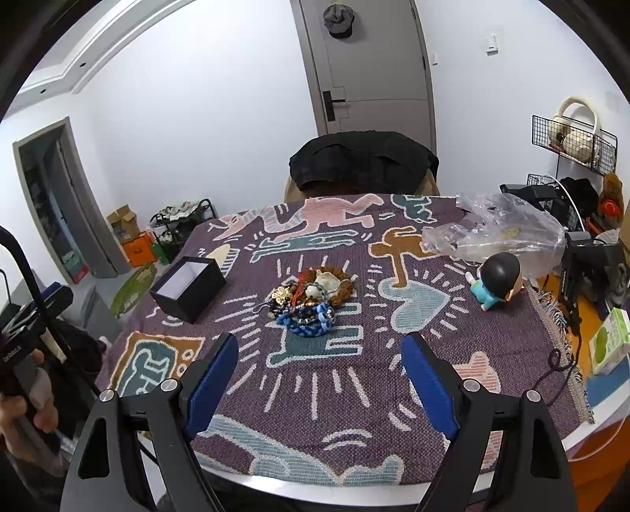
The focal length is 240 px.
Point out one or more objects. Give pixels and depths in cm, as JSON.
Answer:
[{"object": "small figurine", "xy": [496, 284], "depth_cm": 25.8}, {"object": "black box", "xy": [189, 288], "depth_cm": 37.3}]

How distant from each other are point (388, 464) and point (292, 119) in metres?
1.878

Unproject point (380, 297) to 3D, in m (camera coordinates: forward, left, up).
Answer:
(0.363, -0.094, -0.040)

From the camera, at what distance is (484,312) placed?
0.294 m

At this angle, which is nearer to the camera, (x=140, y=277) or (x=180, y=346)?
(x=180, y=346)

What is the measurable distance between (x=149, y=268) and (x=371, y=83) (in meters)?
2.694

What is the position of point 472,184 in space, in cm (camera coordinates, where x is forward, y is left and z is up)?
(113.6, -88.7, 50.2)

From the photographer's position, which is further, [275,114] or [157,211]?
[157,211]

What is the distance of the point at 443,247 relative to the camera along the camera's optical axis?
14.85 inches

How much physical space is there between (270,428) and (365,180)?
725mm

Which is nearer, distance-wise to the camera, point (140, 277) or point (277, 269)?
point (277, 269)

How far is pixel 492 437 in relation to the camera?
0.164 meters

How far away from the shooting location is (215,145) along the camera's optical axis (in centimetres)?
162.4

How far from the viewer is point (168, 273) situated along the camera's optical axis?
430 mm

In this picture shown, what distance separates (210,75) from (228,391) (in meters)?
2.029

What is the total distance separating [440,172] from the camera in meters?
1.573

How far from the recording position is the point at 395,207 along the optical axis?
1.845ft

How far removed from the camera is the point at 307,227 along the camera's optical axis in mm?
579
